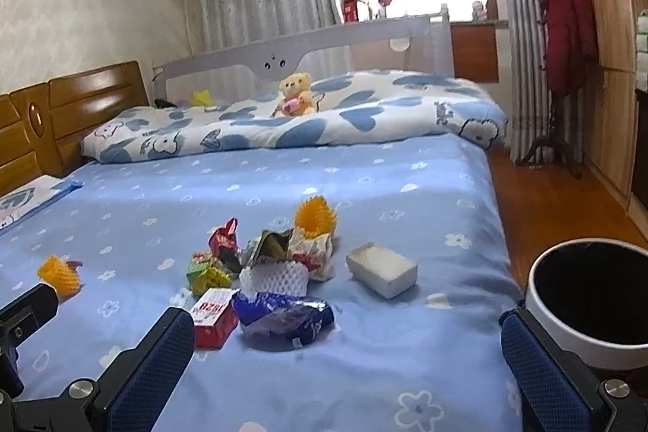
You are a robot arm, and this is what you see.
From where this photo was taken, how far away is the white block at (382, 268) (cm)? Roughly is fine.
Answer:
~41 cm
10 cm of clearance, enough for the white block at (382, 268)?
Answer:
Yes
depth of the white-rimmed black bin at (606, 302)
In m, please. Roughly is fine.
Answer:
~0.38 m
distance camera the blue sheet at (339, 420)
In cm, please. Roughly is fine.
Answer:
~26 cm
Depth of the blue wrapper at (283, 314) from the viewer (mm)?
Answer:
~346 mm
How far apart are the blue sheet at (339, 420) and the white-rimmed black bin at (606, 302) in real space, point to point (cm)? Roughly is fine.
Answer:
~38 cm
